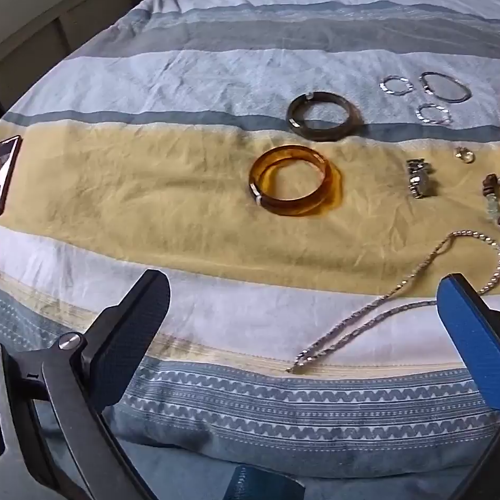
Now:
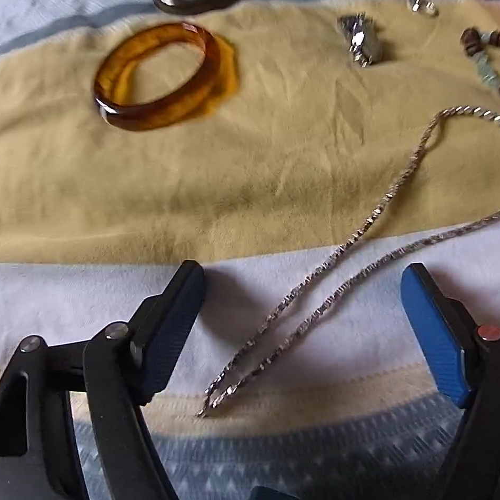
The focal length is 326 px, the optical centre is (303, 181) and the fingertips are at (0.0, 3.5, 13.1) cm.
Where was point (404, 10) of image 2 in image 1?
[451, 156]
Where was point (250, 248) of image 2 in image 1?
[336, 288]
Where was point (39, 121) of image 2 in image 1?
[203, 188]
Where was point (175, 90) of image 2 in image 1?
[304, 197]
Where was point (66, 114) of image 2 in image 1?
[227, 190]
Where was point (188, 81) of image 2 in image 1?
[312, 192]
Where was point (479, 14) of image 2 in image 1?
out of view
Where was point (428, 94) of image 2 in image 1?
[448, 222]
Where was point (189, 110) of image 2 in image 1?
[310, 210]
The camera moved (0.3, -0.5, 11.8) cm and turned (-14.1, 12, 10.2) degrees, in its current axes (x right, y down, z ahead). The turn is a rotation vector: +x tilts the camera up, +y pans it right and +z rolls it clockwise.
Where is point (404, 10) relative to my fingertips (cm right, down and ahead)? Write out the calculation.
In image 1: (451, 156)
Lens distortion: too large to triangulate
Depth ≈ 18.7 cm
Right of the camera ≈ 6.7 cm
Down from the camera ≈ -11.3 cm
From the fingertips = (right, down, depth) − fingertips = (6.7, -11.3, 18.7) − (0.0, 3.5, 13.1) = (6.7, -14.8, 5.6) cm
If I closed now, would that point be between the fingertips? no
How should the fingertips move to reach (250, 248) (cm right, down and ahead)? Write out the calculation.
In image 1: (336, 288)
Lens distortion: too large to triangulate
Depth ≈ 11.6 cm
Right of the camera = (x − centre x) × depth ÷ focal length = (250 − 303) × 11.6 ÷ 326 = -1.9 cm
Down from the camera = (y − centre y) × depth ÷ focal length = (248 − 181) × 11.6 ÷ 326 = 2.4 cm
From the fingertips = (right, down, depth) − fingertips = (-1.9, 2.4, 11.6) − (0.0, 3.5, 13.1) = (-1.9, -1.1, -1.5) cm
If I closed now, would that point be between the fingertips? maybe
